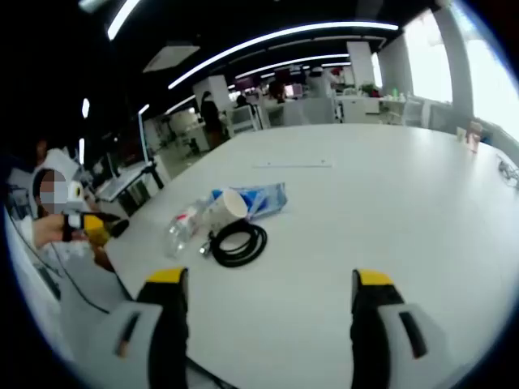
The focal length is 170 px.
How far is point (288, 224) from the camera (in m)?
0.344
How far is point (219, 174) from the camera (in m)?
0.659
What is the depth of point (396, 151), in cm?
48.8
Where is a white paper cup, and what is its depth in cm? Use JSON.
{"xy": [228, 208], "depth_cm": 30.7}
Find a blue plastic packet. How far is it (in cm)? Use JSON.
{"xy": [265, 200], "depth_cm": 41.1}
